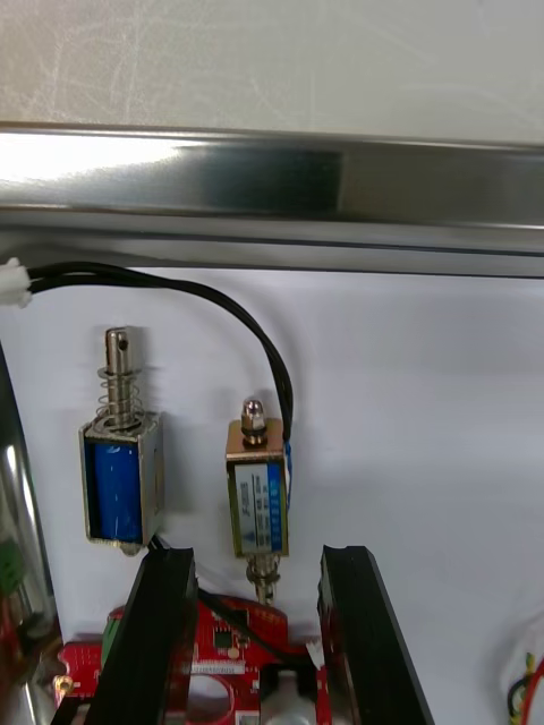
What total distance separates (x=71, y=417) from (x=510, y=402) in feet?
0.358

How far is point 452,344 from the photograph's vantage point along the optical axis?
10.4 cm

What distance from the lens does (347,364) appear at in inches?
4.16

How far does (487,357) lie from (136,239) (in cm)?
8.4

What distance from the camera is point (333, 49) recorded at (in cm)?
8.5

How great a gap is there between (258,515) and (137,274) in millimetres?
61

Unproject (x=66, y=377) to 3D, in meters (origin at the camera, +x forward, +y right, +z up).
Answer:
(0.107, -0.047, -0.006)

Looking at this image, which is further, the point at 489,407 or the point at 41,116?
the point at 489,407

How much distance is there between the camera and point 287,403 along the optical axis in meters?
0.108

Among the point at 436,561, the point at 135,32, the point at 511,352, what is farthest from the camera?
the point at 436,561

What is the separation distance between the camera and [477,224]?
0.067m

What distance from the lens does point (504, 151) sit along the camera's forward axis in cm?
6.3

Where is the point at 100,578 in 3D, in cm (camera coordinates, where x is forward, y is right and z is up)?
(12.9, -4.7, -6.7)

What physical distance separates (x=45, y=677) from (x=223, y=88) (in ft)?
0.563

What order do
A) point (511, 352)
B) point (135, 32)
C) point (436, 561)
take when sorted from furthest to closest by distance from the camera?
1. point (436, 561)
2. point (511, 352)
3. point (135, 32)

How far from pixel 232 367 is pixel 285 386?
0.013 m

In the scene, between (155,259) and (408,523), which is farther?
(408,523)

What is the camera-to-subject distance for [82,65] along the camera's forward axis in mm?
86

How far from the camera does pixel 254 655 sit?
13.3 cm

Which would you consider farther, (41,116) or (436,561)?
(436,561)

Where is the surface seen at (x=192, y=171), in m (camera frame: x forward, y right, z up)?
(0.065, -0.010, 0.026)

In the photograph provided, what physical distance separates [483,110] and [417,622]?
140 millimetres

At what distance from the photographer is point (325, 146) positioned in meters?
0.063
